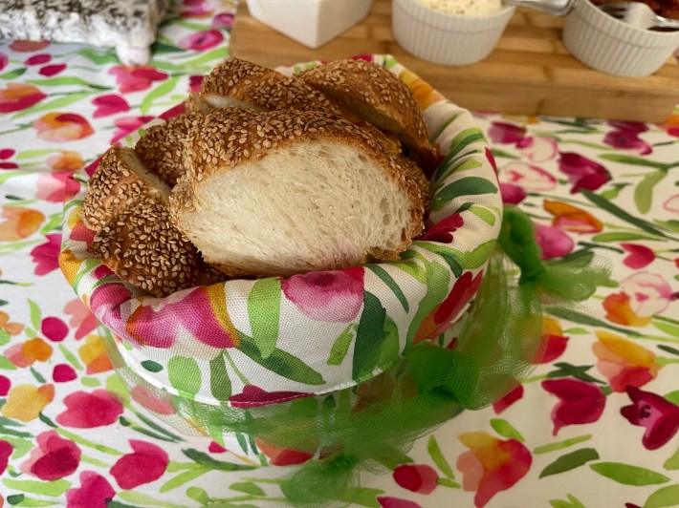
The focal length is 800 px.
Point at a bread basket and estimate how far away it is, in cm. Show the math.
Location: (323, 327)
Endpoints: (124, 380), (488, 269)
Size in the image = sqrt((488 - 124)^2 + (380 - 269)^2) = 381 px
True size: about 19.1 cm
Distance from the camera = focal length * true size / size in the image = 800 * 19.1 / 381 = 40.1 cm
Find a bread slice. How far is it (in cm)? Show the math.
Location: (293, 195)
Endpoints: (178, 183), (421, 208)
Size in the image = sqrt((421 - 178)^2 + (208 - 183)^2) = 244 px
True size: about 12.0 cm
Distance from the camera = focal length * true size / size in the image = 800 * 12.0 / 244 = 39.3 cm
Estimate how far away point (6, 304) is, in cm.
51.3
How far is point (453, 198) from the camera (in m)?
0.431
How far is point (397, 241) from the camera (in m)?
0.401
